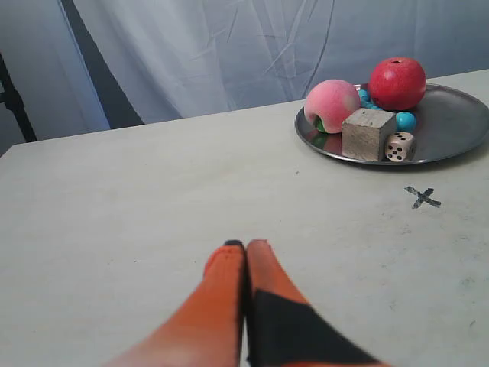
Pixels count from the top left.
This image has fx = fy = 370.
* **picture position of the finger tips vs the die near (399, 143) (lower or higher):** Lower.
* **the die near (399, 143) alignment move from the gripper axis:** 0.187 m to the right; 0.061 m down.
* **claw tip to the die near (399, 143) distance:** 0.388 m.
